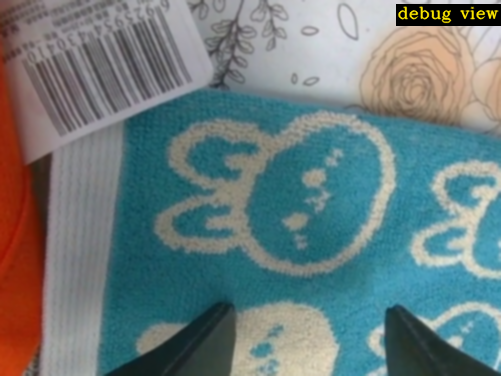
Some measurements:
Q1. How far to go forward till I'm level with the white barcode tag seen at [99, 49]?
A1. about 0.9 inches

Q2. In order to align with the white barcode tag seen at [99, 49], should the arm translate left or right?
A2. left

